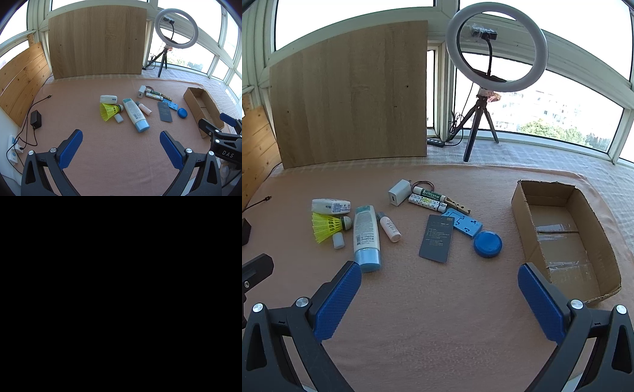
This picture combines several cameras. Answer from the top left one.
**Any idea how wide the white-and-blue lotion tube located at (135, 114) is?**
4.6 centimeters

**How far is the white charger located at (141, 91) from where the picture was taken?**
37.4 centimeters

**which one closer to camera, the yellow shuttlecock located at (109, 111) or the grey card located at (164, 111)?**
The yellow shuttlecock

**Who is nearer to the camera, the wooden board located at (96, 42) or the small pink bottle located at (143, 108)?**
The small pink bottle

